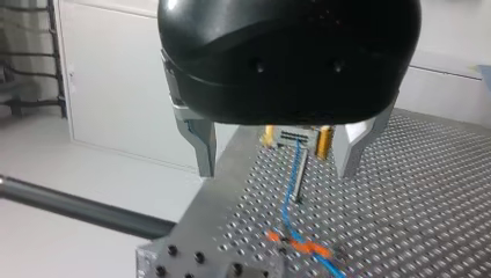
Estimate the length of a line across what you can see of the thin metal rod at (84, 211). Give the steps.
Actual span ≈ 2.6 cm
Opposite edges: (82, 220), (87, 200)
Span in the image = sqrt((87 - 82)^2 + (220 - 200)^2) = 21 px
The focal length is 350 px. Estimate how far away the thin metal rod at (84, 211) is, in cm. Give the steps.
Depth = focal length * actual span / span in the image = 350 * 2.6 / 21 = 43.3 cm
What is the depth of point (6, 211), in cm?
137.3
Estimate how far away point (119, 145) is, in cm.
177.7
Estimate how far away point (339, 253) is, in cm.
41.4
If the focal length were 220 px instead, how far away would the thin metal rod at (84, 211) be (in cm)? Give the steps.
Depth = focal length * actual span / span in the image = 220 * 2.6 / 21 = 27.2 cm
